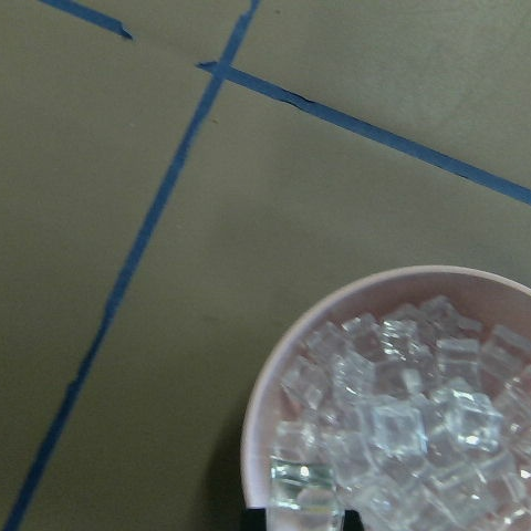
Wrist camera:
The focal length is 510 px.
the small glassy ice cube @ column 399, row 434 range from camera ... 11.7 in
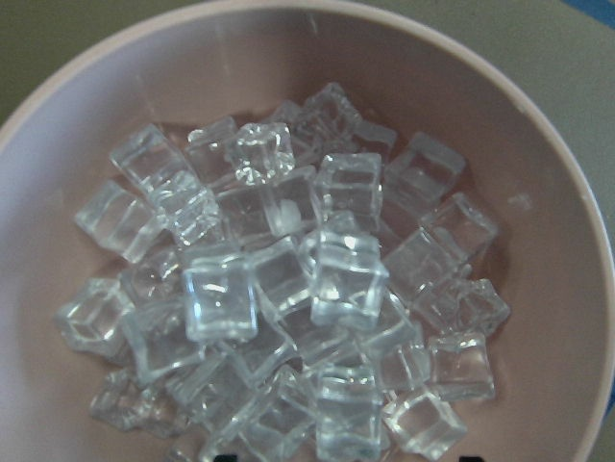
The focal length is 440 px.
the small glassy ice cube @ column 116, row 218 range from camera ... 6.7 in
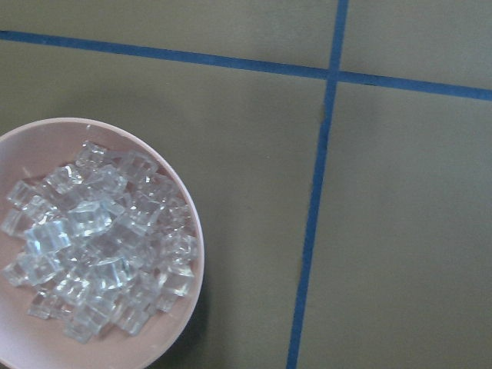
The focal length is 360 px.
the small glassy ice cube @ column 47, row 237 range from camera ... 11.2 in
